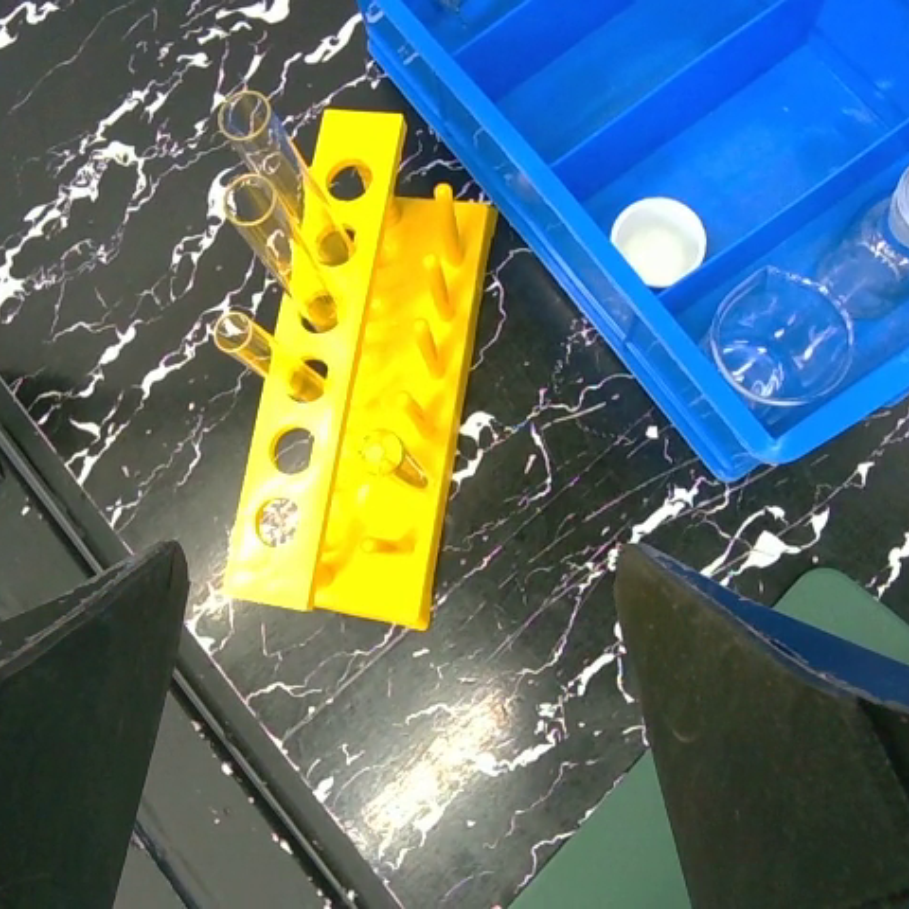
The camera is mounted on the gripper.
The lateral move that lines the hand up with the blue divided plastic bin at <775, 114> is 20 cm to the right.
The scene depth at the blue divided plastic bin at <775, 114> is 40 cm.
